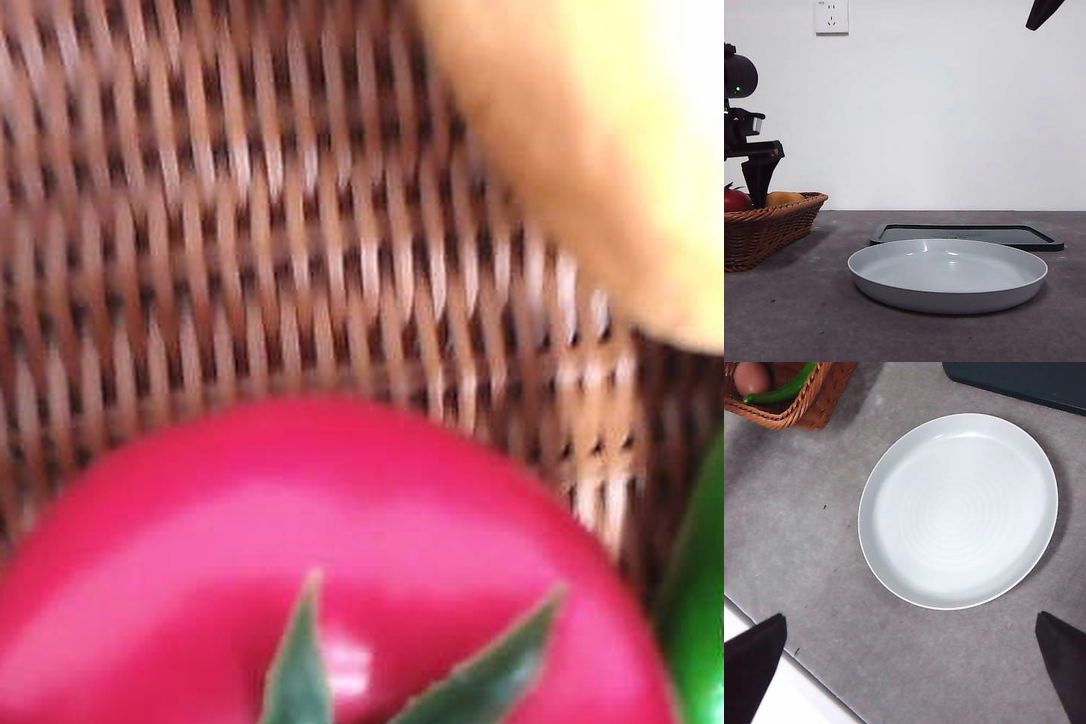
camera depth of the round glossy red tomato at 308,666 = 9 centimeters
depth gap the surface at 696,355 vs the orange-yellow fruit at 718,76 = 6 centimeters
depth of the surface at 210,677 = 9 centimeters
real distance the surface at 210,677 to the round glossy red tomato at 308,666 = 1 centimeter
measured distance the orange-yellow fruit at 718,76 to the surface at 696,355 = 7 centimeters
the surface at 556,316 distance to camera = 16 centimeters
